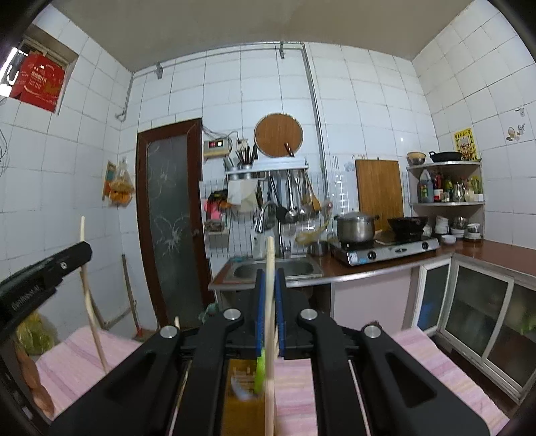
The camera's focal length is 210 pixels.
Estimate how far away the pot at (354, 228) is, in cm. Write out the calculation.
Actual span ≈ 18.4 cm
Opposite edges: (356, 211), (356, 243)
Apparent span = 243 - 211 = 32 px
Depth = focal length × actual span / apparent span = 210 × 18.4 / 32 = 120.7 cm
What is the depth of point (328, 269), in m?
1.088
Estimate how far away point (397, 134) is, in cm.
147.4
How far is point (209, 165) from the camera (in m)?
1.500
